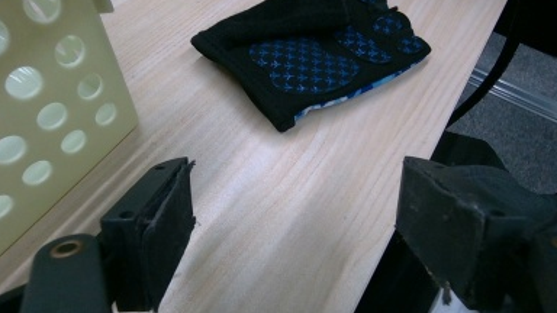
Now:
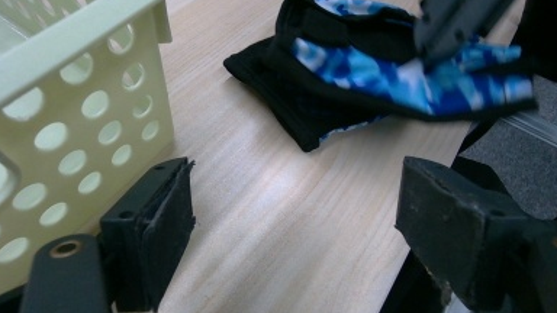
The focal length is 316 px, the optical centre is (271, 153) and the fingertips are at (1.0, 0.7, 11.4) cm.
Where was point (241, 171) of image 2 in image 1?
[212, 156]
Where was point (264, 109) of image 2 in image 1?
[236, 88]
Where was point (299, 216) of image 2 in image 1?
[274, 200]
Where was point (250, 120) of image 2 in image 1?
[221, 101]
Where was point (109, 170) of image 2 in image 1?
[60, 158]
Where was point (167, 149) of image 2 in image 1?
[131, 136]
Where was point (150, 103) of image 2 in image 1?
[99, 83]
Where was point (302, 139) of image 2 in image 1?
[277, 119]
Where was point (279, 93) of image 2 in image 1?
[250, 70]
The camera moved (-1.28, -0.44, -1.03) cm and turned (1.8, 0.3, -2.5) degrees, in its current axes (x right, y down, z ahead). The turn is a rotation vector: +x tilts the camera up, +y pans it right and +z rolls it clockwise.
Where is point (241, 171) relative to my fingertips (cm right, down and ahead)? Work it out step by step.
Same point in image 1: (212, 156)
Lens distortion: small
With the camera's turn undone = (212, 156) rotated by (-1.8, -0.3, 2.5) degrees = (210, 163)
Shift in x = 210 - 241 = -31 px
Pixels from centre = 210 - 271 = -61 px
Depth = (focal length · move right - pixels from centre · move ahead) / shift = (316 · (-1.28) - (-61) · (-1.03)) / (-31) = (-404.48 - 62.83) / (-31) = -467.31 / (-31) = 15.1 cm
Right of the camera = (x - centre x) · depth / focal length = (241 - 271) · 15.1 / 316 = -1.4 cm
Down from the camera = (y - centre y) · depth / focal length = (171 - 153) · 15.1 / 316 = 0.9 cm
Offset = (right, down, depth) - fingertips = (-1.4, 0.9, 15.1) - (1.0, 0.7, 11.4) = (-2.4, 0.2, 3.7) cm
Between the fingers? no
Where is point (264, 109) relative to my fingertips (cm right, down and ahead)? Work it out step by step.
Same point in image 1: (236, 88)
Lens distortion: small
With the camera's turn undone = (236, 88) rotated by (-1.8, -0.3, 2.5) degrees = (237, 97)
Shift in x = 237 - 264 = -27 px
Pixels from centre = 237 - 271 = -34 px
Depth = (focal length · move right - pixels from centre · move ahead) / shift = (316 · (-1.28) - (-34) · (-1.03)) / (-27) = (-404.48 - 35.02) / (-27) = -439.5 / (-27) = 16.3 cm
Right of the camera = (x - centre x) · depth / focal length = (264 - 271) · 16.3 / 316 = -0.4 cm
Down from the camera = (y - centre y) · depth / focal length = (109 - 153) · 16.3 / 316 = -2.3 cm
Offset = (right, down, depth) - fingertips = (-0.4, -2.3, 16.3) - (1.0, 0.7, 11.4) = (-1.4, -3.0, 4.9) cm
Between the fingers? no
